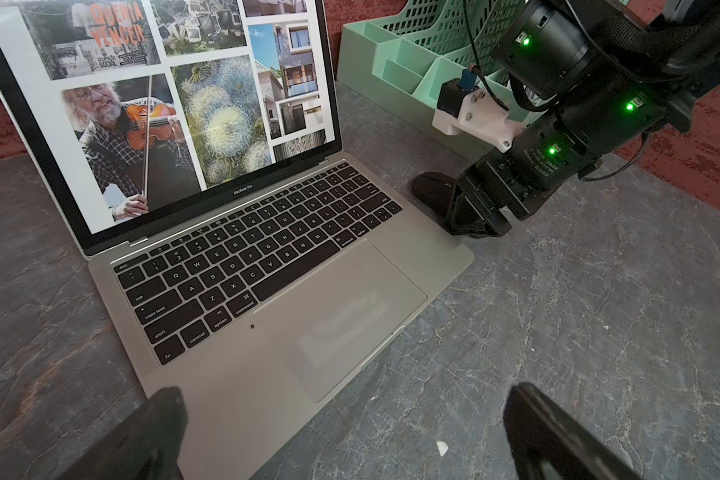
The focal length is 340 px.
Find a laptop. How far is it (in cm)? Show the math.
Position in the image: (267, 261)
Opposite edges: (71, 233), (336, 103)
Apparent size = sqrt((336 - 71)^2 + (233 - 103)^2) = 295 px
True size: about 30.3 cm
Depth = focal length * true size / apparent size = 340 * 30.3 / 295 = 34.9 cm
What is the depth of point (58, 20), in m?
0.24
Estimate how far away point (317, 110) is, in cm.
41.9
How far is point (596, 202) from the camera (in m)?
0.48
